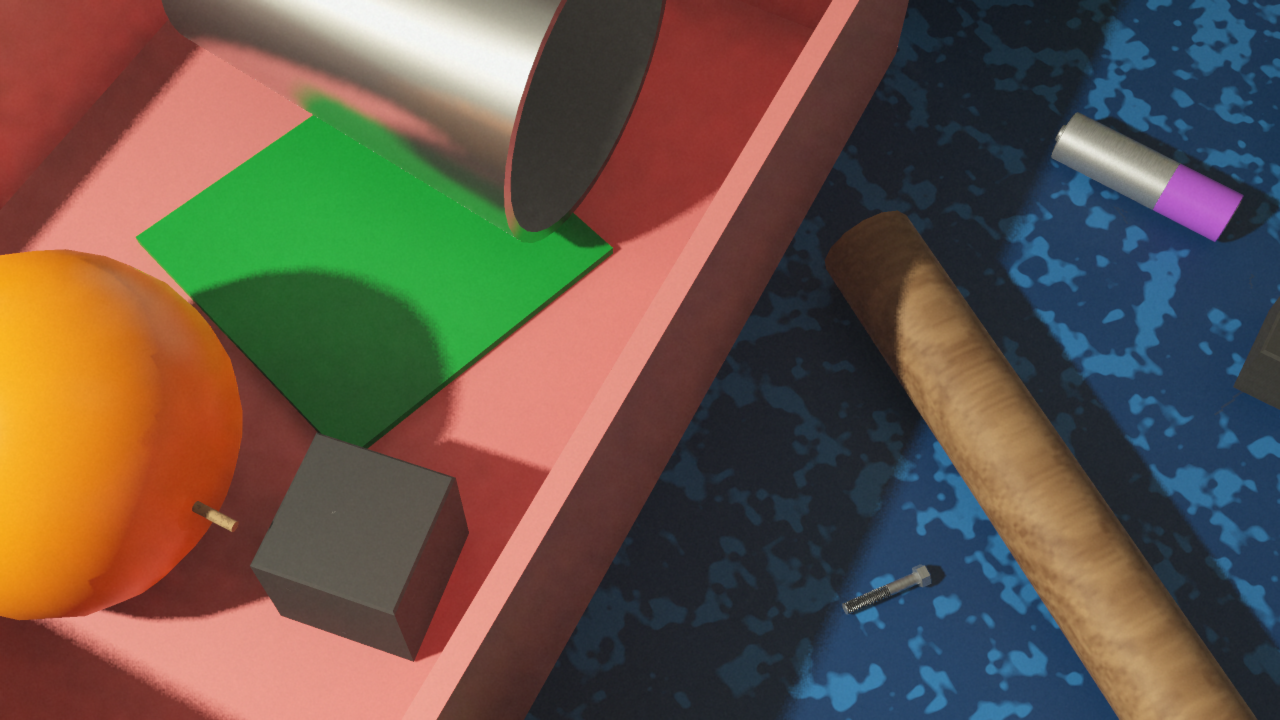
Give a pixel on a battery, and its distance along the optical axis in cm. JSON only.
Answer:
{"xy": [1146, 176], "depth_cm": 39.8}

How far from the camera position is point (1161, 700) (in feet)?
1.043

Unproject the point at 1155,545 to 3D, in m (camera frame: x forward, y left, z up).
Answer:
(0.360, -0.126, -0.045)

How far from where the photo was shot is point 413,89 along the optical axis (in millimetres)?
342

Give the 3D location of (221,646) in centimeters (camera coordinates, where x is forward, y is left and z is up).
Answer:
(34.3, 9.7, -6.7)

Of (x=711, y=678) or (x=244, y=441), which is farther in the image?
(x=244, y=441)

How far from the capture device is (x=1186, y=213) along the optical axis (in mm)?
396

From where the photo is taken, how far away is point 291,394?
1.218 feet

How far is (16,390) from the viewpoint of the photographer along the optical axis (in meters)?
0.286

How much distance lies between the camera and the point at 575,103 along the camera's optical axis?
1.342 feet

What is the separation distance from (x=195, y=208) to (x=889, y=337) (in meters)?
0.188

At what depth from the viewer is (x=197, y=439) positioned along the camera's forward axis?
30.9 cm

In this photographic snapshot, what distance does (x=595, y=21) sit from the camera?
0.403 meters

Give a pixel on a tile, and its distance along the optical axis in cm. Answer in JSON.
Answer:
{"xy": [357, 277], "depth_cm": 38.8}

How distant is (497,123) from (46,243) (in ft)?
0.470

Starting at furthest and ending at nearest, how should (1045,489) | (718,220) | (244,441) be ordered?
(244,441), (1045,489), (718,220)

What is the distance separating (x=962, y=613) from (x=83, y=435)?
0.202 metres

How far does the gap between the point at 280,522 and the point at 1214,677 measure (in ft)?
0.676

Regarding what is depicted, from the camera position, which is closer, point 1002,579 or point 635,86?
point 1002,579
